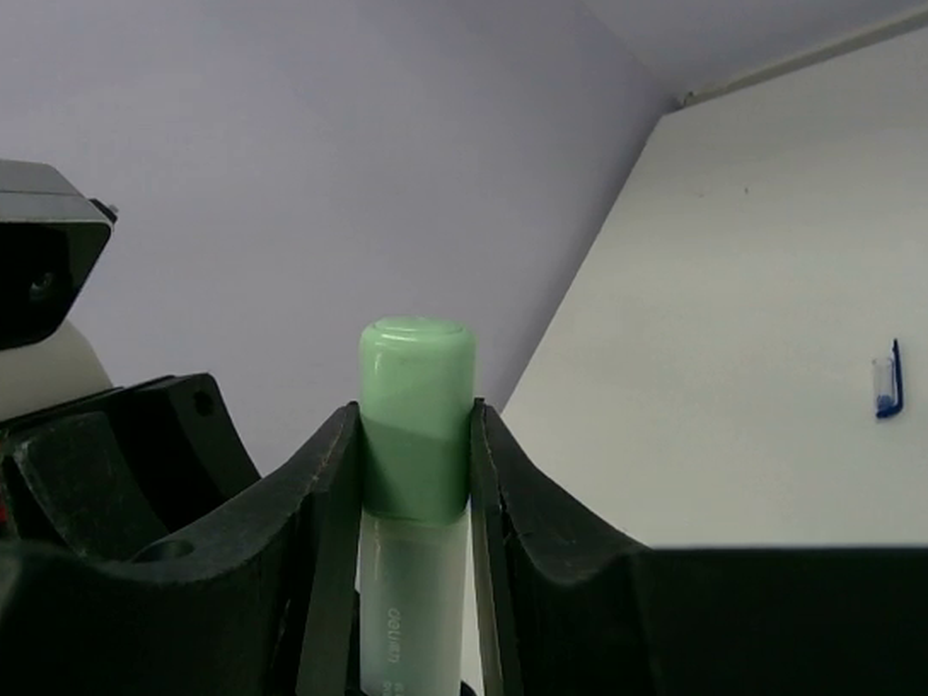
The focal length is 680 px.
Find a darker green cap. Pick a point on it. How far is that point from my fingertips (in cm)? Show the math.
Where the fingertips would meet: at (418, 426), depth ≈ 14.9 cm
Darker green cap: at (415, 386), depth ≈ 13.2 cm
Ahead = object depth - fingertip depth = 13.2 - 14.9 = -1.7 cm
Right of the fingertips ≈ 0.0 cm
Down from the fingertips ≈ -1.0 cm
Distance = sqrt(ahead^2 + right^2 + down^2) = sqrt((-1.7)^2 + 0.0^2 + (-1.0)^2) = 2.0 cm
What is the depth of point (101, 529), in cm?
14.0
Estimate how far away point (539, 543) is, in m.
0.079
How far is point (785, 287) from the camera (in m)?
0.467
